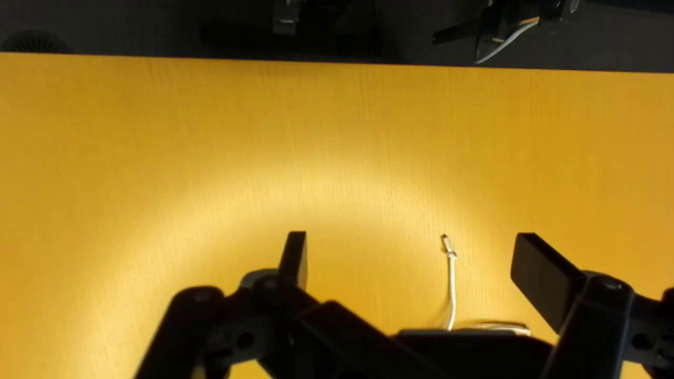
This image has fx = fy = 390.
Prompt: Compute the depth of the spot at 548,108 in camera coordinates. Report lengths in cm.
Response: 47.2 cm.

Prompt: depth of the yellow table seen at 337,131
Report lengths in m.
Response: 0.426 m.

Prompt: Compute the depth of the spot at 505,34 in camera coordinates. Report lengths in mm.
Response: 392 mm.

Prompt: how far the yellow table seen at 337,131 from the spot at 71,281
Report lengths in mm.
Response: 321 mm.

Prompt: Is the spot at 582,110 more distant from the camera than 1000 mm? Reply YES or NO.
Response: NO.

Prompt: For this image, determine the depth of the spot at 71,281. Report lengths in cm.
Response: 40.3 cm.

